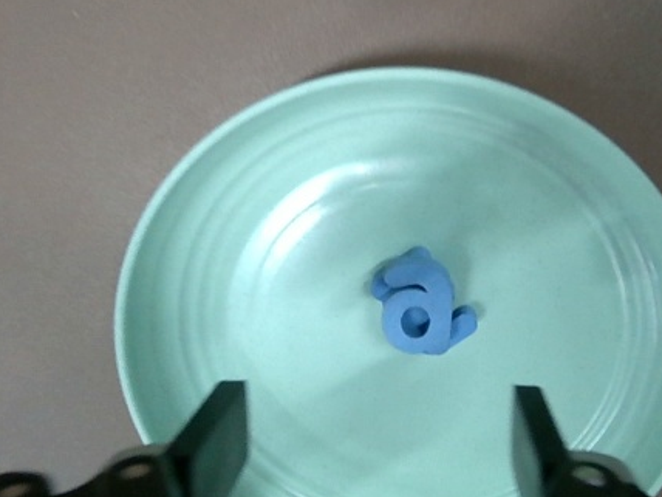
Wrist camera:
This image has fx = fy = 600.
Query: Which way should you move, and how far in each direction, so you point directly at the green plate seen at column 379, row 463?
1. left 0.2 inches, up 1.9 inches 2. left 0.2 inches, down 1.9 inches
Result: 2. left 0.2 inches, down 1.9 inches
Query: How far in the gripper's pointing direction does the green plate seen at column 379, row 463 lie beyond the fingertips?
1. 1.3 inches 2. 3.7 inches 3. 1.8 inches 4. 2.6 inches
Result: 4. 2.6 inches
